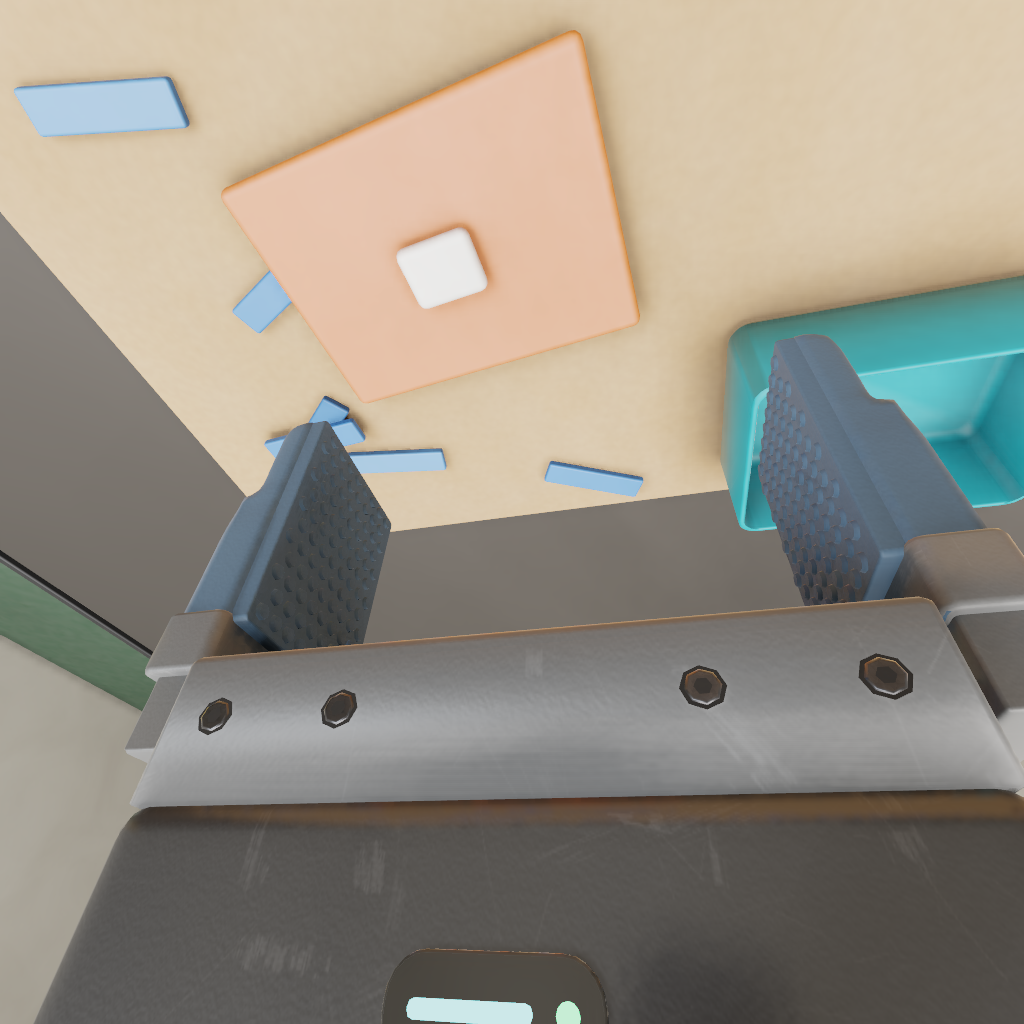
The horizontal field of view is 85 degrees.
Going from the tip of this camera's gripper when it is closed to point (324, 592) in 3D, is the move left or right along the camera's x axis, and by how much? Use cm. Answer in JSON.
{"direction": "left", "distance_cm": 4.8}

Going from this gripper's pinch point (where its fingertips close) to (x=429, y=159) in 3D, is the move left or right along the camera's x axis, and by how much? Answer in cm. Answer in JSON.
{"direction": "left", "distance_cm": 4.1}

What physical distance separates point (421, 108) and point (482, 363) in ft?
0.358

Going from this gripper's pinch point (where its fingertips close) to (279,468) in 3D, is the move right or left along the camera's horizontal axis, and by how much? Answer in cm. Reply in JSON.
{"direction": "left", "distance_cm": 5.8}

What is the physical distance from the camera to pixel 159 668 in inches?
3.42

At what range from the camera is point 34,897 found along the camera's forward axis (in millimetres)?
2166

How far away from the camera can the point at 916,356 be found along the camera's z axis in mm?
229

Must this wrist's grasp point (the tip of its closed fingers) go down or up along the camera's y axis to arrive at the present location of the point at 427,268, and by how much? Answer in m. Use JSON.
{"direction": "up", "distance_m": 0.090}

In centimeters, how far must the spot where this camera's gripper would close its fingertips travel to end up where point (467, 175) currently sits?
14.9

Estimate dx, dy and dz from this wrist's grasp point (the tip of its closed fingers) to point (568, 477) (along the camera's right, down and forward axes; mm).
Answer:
(27, -7, 223)

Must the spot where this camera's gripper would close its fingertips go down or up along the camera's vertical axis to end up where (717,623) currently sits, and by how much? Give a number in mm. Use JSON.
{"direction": "down", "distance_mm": 28}

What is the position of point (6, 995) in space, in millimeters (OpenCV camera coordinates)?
(-1860, 1779, 2037)

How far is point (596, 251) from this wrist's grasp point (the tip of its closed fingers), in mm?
148

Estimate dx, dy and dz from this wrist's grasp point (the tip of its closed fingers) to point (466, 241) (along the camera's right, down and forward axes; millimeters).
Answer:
(-28, -98, 100)

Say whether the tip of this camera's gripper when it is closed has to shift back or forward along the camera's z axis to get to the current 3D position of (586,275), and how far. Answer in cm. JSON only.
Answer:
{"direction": "forward", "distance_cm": 11.6}

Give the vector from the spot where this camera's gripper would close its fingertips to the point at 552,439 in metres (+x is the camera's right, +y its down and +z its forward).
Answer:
(0.016, -0.029, 0.206)

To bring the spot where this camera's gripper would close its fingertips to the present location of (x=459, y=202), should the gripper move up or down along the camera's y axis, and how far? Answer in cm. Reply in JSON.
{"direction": "up", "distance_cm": 11.1}

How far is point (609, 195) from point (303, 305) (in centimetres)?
14.7

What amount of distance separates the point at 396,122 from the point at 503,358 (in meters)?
0.107

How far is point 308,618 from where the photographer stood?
0.109 metres
